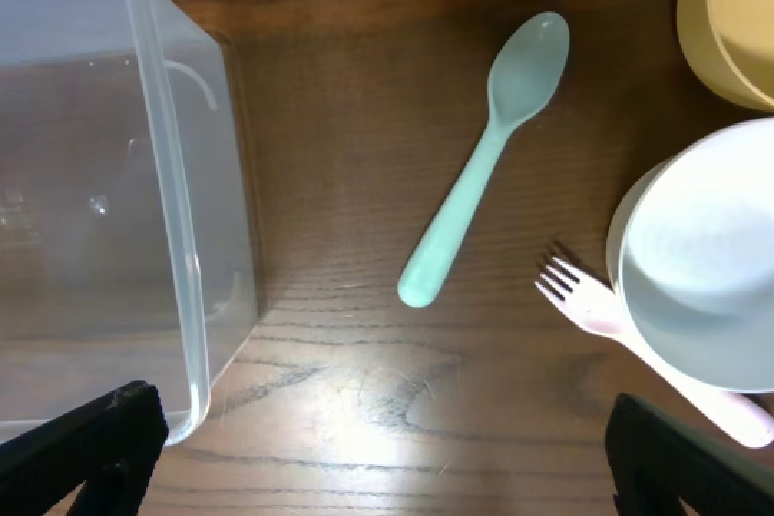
Compared with the container at x=91, y=293, is the gripper farther left?
[A] Yes
[B] No
Answer: [B]
Relative to the spoon at x=528, y=66, where is the container at x=91, y=293 along the camera's left/right, up/down and forward/back axes?
[A] 0.24 m to the right, 0.11 m up, 0.05 m forward
[B] 0.24 m to the left, 0.11 m down, 0.05 m forward
[C] 0.24 m to the left, 0.11 m up, 0.05 m forward
[D] 0.24 m to the right, 0.11 m down, 0.05 m forward
Answer: [B]
In the picture, would the spoon at x=528, y=66 be moved right or left to get to the white bowl at x=724, y=245?
[A] left
[B] right
Answer: [B]
Which vertical direction in the frame gets the spoon at x=528, y=66 over to the white bowl at x=724, y=245?
[A] up
[B] down
Answer: [B]
